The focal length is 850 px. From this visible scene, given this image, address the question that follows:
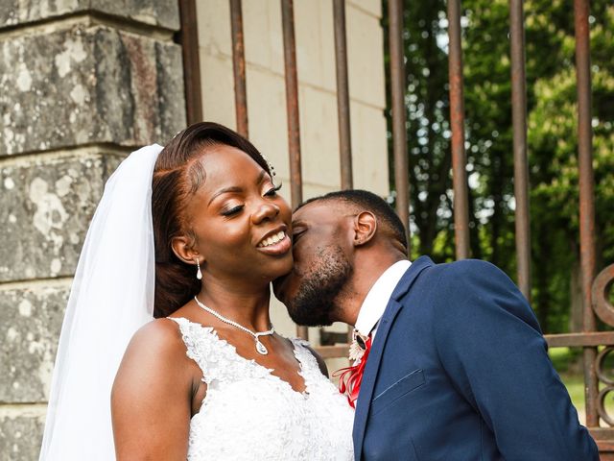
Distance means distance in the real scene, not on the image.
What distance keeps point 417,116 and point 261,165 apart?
13570 millimetres

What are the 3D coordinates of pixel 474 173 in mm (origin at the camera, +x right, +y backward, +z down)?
(3139, -15977, -1070)

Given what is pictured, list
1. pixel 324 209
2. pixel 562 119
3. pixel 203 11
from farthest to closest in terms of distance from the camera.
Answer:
pixel 562 119
pixel 203 11
pixel 324 209

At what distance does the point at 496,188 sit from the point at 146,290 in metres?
14.0

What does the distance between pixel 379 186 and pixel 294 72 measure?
2067 mm

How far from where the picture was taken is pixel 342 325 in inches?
168

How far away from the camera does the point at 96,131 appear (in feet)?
9.23

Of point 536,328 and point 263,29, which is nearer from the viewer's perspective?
point 536,328

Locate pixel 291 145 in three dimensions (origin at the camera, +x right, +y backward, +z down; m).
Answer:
(-0.06, -3.02, -0.30)

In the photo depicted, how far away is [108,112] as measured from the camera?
9.33ft

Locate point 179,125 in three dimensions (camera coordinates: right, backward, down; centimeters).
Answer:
(-46, -308, -38)

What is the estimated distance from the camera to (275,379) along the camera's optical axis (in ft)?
7.58

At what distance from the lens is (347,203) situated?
254 centimetres

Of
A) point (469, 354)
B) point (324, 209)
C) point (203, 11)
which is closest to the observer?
point (469, 354)

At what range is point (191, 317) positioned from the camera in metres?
2.39

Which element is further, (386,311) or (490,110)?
(490,110)

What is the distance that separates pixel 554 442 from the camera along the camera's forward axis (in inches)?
74.4

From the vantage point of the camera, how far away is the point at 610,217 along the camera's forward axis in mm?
13117

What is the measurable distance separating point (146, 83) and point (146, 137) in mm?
197

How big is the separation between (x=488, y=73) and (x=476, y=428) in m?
14.1

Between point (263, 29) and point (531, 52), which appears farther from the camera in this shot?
point (531, 52)

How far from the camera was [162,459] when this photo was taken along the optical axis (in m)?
2.02

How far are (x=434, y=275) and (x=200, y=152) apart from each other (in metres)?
0.72
